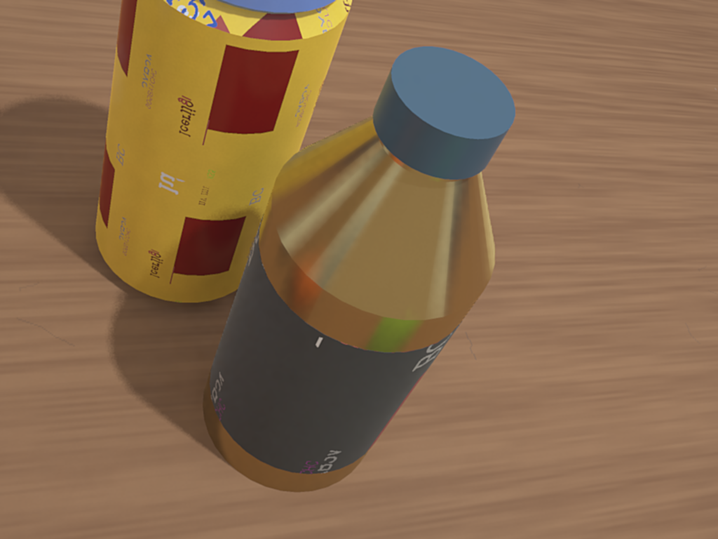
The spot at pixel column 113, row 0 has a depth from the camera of 40.8 centimeters.
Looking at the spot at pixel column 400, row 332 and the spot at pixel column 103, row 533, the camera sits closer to the spot at pixel column 400, row 332.
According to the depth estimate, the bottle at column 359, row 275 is 20.2 centimeters from the camera.
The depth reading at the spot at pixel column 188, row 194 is 26.4 centimeters.
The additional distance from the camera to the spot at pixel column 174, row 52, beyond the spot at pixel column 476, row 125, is 4.1 centimeters.
